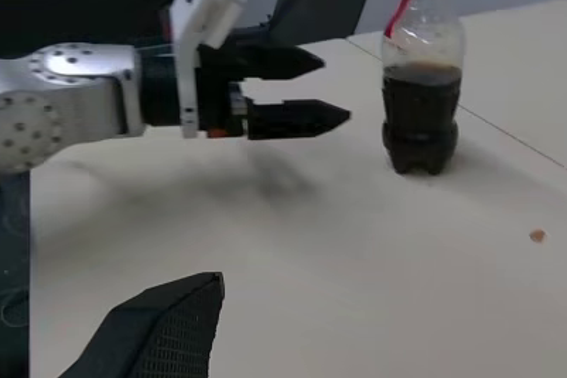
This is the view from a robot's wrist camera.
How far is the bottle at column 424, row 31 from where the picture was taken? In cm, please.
38.7 centimeters
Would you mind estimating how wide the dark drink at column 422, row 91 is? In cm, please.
5.0 centimeters
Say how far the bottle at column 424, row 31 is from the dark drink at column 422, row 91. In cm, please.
4.1 centimeters
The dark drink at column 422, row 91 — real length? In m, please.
0.082 meters
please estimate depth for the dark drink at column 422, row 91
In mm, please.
399 millimeters
